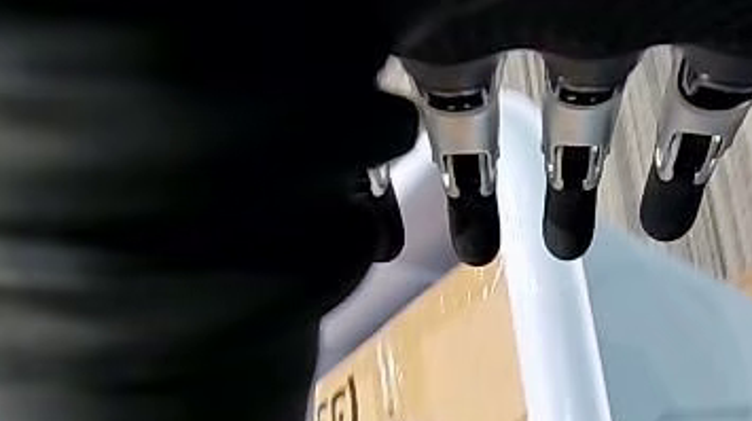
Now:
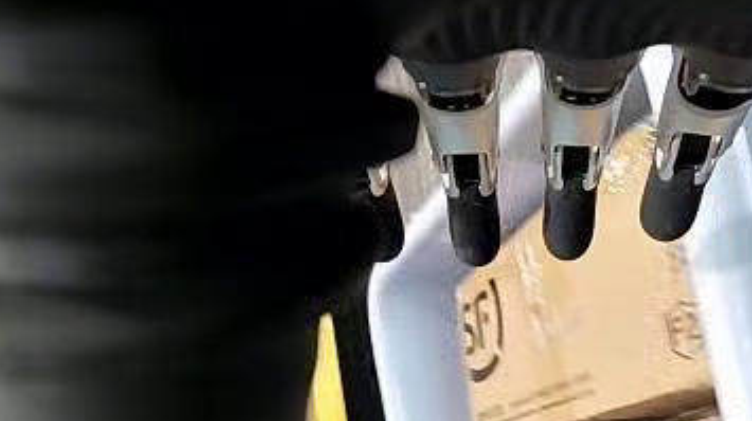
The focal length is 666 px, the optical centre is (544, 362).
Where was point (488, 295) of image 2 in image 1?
[345, 393]
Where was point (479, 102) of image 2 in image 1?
on the gripper
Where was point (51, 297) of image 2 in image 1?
on the gripper
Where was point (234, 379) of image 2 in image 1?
on the gripper
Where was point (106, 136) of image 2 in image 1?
on the gripper
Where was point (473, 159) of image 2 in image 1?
on the gripper
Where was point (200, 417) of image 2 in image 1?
on the gripper
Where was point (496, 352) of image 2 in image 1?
out of view
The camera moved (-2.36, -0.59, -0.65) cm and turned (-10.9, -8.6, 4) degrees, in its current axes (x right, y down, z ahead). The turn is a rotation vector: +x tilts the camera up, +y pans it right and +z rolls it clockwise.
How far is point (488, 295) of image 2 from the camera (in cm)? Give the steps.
Same point in image 1: (345, 393)
Lens distortion: small
With the camera's turn undone = (345, 393) rotated by (10.9, 8.6, -4) degrees = (447, 277)
Parallax in x = 447 − 488 = -41 px
Pixels from centre = 447 − 544 = -97 px
Depth = (focal length × move right − pixels from centre × move ahead) / parallax = (666 × (-2.36) − (-97) × (-0.65)) / (-41) = (-1571.76 − 63.05) / (-41) = -1634.81 / (-41) = 39.9 cm
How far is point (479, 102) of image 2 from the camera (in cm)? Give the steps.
Same point in image 1: it moves with the camera, so can't triangulate
Depth ≈ 12.3 cm
